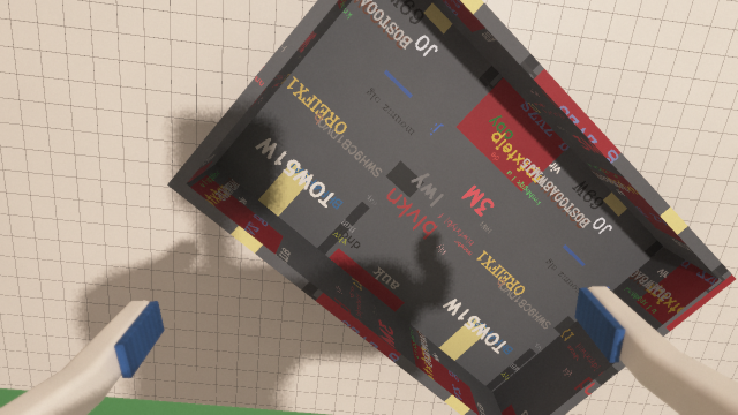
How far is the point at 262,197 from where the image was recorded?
233 mm

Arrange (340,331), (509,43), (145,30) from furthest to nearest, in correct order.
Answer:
(340,331)
(145,30)
(509,43)

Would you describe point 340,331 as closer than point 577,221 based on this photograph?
No

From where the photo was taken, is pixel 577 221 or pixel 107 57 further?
pixel 577 221

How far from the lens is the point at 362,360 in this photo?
0.269 m

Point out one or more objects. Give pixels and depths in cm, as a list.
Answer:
- tray [445,202]: 23.6 cm

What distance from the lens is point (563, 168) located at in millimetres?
232

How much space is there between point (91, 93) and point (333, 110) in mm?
119

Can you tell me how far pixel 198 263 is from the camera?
24.7 centimetres

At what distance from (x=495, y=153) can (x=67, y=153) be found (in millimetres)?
219

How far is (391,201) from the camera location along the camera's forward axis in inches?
9.27

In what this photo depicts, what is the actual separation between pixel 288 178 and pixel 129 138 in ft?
0.271

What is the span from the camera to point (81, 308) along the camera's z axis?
10.00 inches

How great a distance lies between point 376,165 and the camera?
0.753ft

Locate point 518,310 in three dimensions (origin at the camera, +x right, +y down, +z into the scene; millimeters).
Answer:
(86, 60, 257)

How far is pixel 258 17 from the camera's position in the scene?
21.0cm

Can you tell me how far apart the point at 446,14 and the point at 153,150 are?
0.159 metres

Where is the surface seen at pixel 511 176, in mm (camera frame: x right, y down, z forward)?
(75, -16, 233)
